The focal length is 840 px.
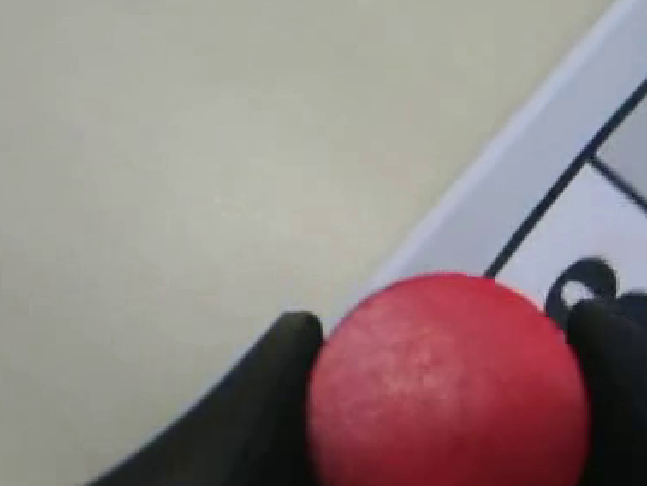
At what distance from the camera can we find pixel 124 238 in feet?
0.60

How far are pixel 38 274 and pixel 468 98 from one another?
0.10m

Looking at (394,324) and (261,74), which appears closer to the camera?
(394,324)

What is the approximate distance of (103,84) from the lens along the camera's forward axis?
0.625 ft

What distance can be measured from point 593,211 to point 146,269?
0.09 metres

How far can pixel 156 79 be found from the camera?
190 millimetres

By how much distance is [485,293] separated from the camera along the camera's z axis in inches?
4.08

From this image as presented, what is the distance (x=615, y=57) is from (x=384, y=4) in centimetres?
5.3

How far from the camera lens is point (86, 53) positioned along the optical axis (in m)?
0.19

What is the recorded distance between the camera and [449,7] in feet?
0.61

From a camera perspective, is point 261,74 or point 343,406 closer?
point 343,406

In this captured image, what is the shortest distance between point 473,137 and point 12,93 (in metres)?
0.10

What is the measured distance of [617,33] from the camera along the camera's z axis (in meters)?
0.18

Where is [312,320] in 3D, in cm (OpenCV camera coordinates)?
(-0.1, 1.0, 11.4)

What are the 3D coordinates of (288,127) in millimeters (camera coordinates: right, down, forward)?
(-8, -25, 183)

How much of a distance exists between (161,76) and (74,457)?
8.0 cm

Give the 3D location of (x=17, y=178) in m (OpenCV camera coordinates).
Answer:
(-0.065, -0.014, 0.188)

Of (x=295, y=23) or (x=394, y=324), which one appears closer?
(x=394, y=324)

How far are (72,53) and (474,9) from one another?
0.09m

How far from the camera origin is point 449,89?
181 millimetres

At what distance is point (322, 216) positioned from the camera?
0.18 meters
